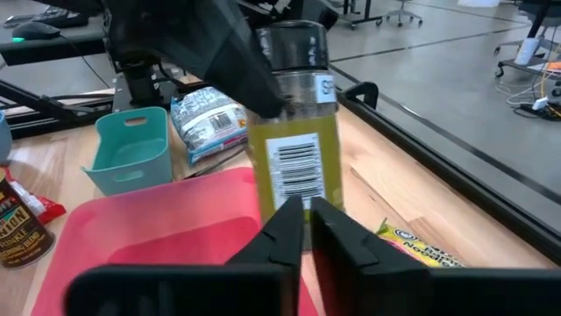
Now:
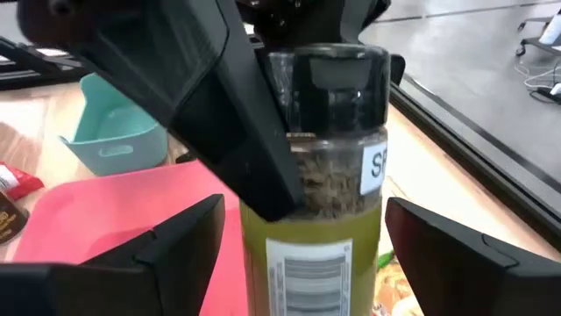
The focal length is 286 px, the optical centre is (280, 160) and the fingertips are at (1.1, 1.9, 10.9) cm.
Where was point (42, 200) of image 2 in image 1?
[71, 215]
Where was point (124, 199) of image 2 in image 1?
[139, 213]
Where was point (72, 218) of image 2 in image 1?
[94, 232]
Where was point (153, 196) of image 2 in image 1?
[164, 209]
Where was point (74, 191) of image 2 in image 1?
[95, 208]
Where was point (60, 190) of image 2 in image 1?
[84, 208]
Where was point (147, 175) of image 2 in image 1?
[160, 190]
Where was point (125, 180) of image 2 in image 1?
[139, 195]
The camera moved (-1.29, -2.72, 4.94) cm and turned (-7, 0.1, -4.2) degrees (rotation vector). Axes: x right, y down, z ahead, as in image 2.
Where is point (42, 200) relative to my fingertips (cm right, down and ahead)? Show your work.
Match in image 1: (71, 215)
Lens distortion: small
Without the rotation = (71, 215) rotated by (7, -0.1, 4.2) degrees = (71, 164)
Parallax in y = 164 − 200 = -36 px
Pixels from centre = 164 − 160 = 4 px
Depth = (focal length × move down − pixels from centre × move ahead) ÷ parallax = (286 × (-2.72) − 4 × 4.94) ÷ (-36) = (-777.92 − 19.76) ÷ (-36) = -797.68 ÷ (-36) = 22.2 cm
Right of the camera ≈ -18.7 cm
Down from the camera ≈ 3.2 cm
Offset = (right, down, depth) − fingertips = (-18.7, 3.2, 22.2) − (1.1, 1.9, 10.9) = (-19.8, 1.3, 11.3) cm
If I closed now, would that point be between the fingertips? no
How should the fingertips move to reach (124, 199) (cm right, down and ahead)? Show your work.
Match in image 1: (139, 213)
Lens distortion: small
Without the rotation = (139, 213) rotated by (7, -0.1, 4.2) degrees = (138, 167)
Parallax in y = 167 − 199 = -32 px
Pixels from centre = 167 − 160 = 7 px
Depth = (focal length × move down − pixels from centre × move ahead) ÷ parallax = (286 × (-2.72) − 7 × 4.94) ÷ (-32) = (-777.92 − 34.58) ÷ (-32) = -812.5 ÷ (-32) = 25.4 cm
Right of the camera = (x − centre x) × depth ÷ focal length = (124 − 280) × 25.4 ÷ 286 = -13.9 cm
Down from the camera = (y − centre y) × depth ÷ focal length = (199 − 160) × 25.4 ÷ 286 = 3.5 cm
Offset = (right, down, depth) − fingertips = (-13.9, 3.5, 25.4) − (1.1, 1.9, 10.9) = (-15.0, 1.6, 14.5) cm
If I closed now, would that point be between the fingertips? no
